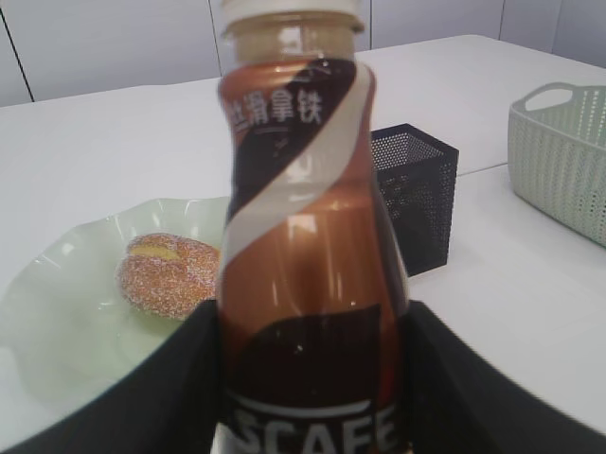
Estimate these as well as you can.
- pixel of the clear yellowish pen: not in frame
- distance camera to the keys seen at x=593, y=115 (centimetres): not found
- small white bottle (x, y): not visible
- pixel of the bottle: x=303, y=217
